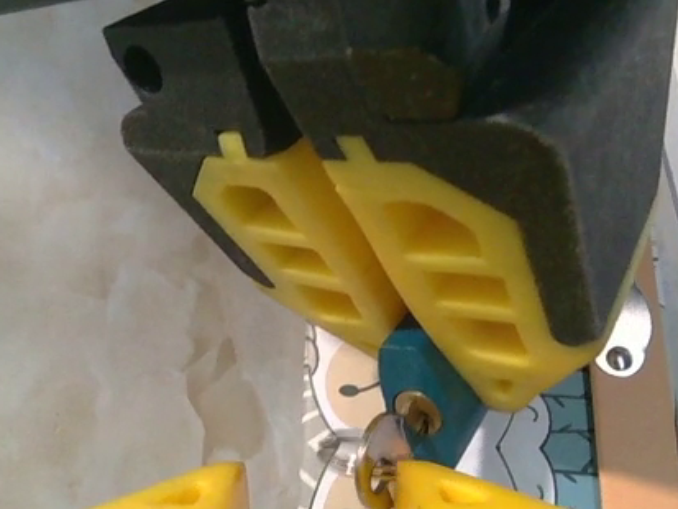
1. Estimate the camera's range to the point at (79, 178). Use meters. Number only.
0.19
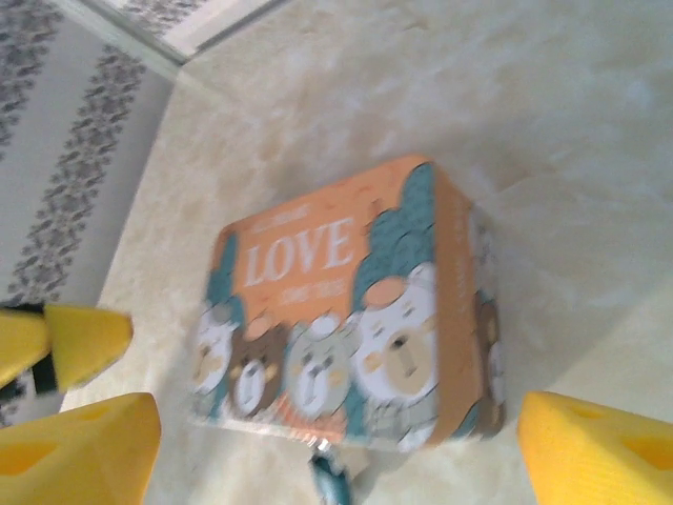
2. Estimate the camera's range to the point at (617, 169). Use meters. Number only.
0.20
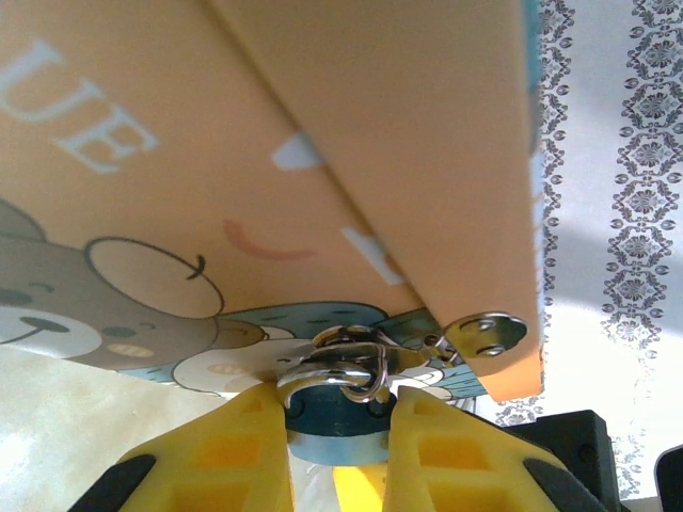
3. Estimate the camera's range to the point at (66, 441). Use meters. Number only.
0.12
